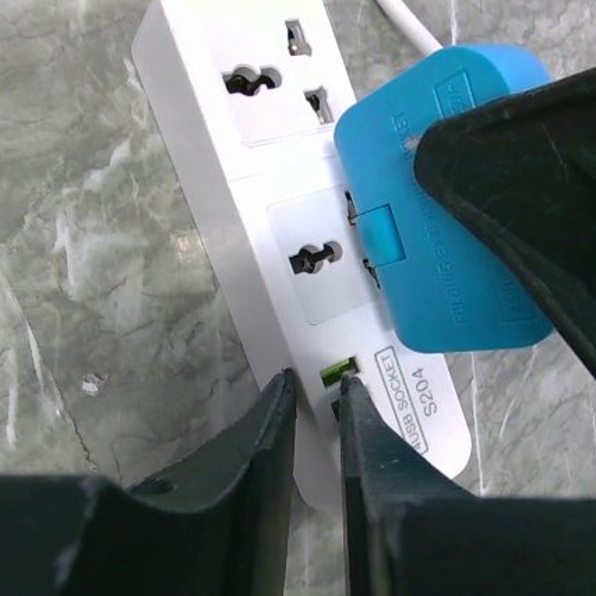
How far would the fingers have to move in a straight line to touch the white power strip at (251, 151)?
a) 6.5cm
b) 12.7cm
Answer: a
